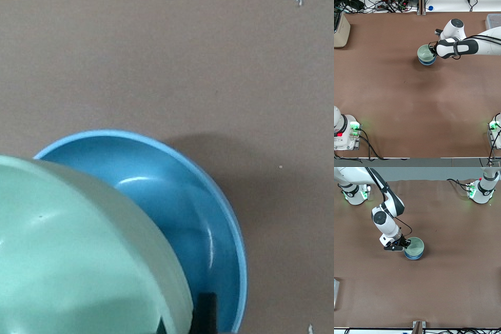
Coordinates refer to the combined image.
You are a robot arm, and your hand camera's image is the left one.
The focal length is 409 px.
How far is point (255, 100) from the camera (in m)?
0.22
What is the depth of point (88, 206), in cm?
13.0
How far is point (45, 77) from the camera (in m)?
0.26
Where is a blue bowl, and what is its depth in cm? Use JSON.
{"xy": [179, 214], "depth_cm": 22.1}
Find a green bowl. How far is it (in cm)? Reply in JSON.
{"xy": [17, 271], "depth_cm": 18.6}
